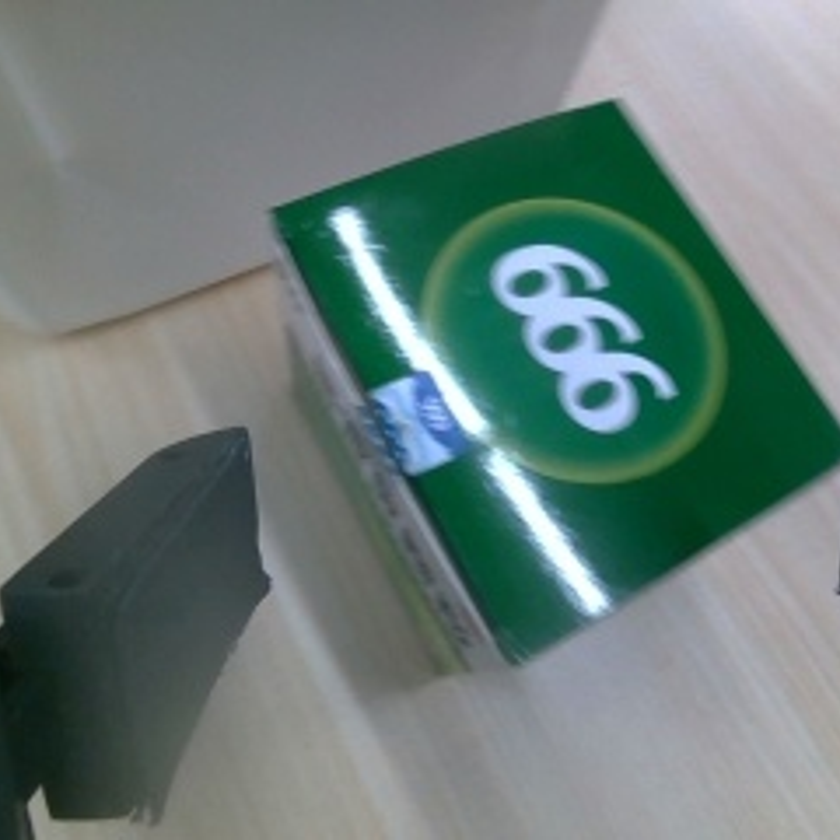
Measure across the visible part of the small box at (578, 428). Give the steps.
True size: about 8.5 cm
Edge pixels: (427, 155), (661, 577)
Apparent size = sqrt((661 - 427)^2 + (577 - 155)^2) = 483 px
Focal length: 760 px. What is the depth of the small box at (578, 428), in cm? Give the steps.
Distance = focal length * true size / apparent size = 760 * 8.5 / 483 = 13.4 cm
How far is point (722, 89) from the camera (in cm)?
26.8
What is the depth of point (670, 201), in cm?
14.6
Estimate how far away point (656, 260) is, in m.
0.141
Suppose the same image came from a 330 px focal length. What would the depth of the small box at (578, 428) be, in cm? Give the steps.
Distance = focal length * true size / apparent size = 330 * 8.5 / 483 = 5.8 cm
